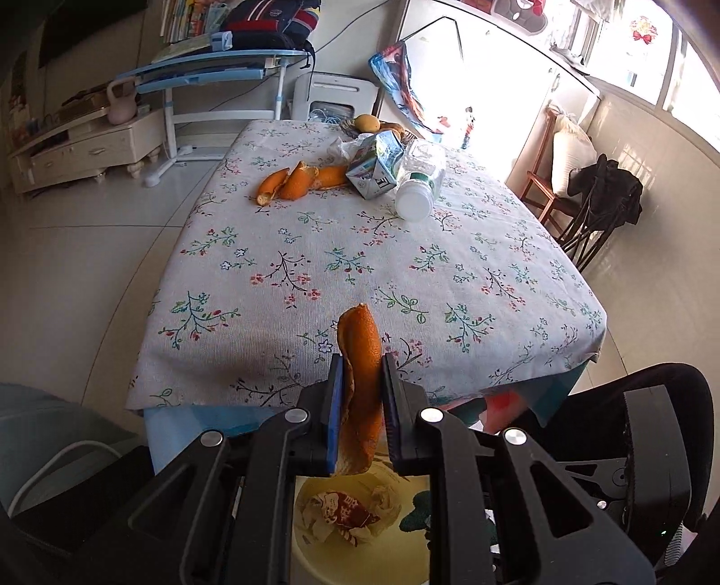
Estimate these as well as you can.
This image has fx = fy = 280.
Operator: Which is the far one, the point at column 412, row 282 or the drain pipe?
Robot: not in this picture
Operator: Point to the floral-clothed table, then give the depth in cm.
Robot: column 405, row 269, 23.5 centimetres
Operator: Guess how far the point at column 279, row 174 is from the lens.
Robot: 27.5 centimetres
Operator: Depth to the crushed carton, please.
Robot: 26.8 centimetres
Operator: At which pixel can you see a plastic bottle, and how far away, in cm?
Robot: column 418, row 179, 27.0 centimetres
